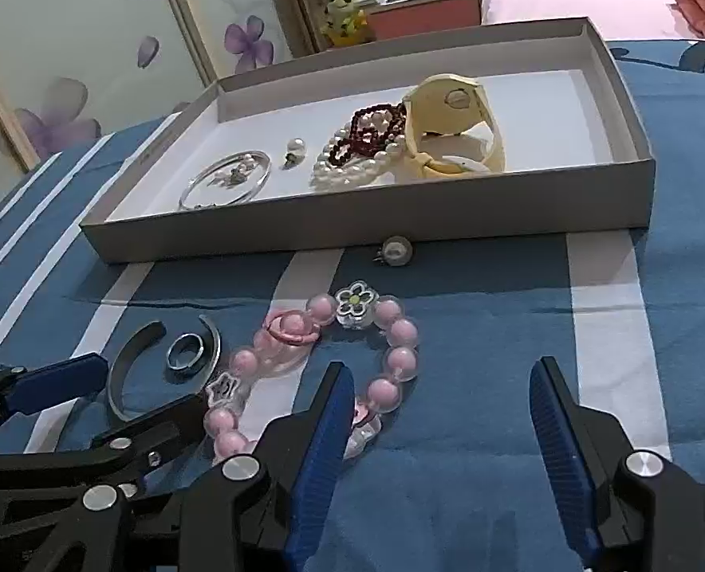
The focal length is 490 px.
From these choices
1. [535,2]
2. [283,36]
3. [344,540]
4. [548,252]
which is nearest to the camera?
[344,540]

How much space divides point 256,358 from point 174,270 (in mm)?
107

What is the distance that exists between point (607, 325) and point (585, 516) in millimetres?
109

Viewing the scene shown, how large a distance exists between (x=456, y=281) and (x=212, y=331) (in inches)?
4.29

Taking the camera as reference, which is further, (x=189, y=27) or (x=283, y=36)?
(x=283, y=36)

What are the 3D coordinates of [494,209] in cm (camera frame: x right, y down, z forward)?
(5.8, -3.2, 19.4)

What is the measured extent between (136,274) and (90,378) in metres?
0.089

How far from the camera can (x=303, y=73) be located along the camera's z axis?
386mm

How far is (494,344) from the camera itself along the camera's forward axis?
17.2cm

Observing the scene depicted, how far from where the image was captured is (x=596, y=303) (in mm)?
167

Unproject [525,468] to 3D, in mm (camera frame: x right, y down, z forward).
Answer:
(50, 57, 136)

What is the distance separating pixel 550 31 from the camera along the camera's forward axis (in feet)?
1.001

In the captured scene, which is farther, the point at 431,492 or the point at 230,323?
the point at 230,323

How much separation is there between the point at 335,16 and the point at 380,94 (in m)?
1.851

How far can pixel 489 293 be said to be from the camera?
0.619ft

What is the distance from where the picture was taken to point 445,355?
6.93 inches

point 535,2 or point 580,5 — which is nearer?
point 580,5

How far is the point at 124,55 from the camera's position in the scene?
1.202 meters

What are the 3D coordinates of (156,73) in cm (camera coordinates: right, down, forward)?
(-63.1, -63.0, 133.9)

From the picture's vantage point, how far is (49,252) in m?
0.367

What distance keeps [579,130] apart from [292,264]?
174 mm

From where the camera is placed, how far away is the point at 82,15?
103.4 centimetres

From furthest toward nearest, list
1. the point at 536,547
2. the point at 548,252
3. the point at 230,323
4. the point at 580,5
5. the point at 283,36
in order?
the point at 283,36 > the point at 580,5 > the point at 230,323 > the point at 548,252 > the point at 536,547
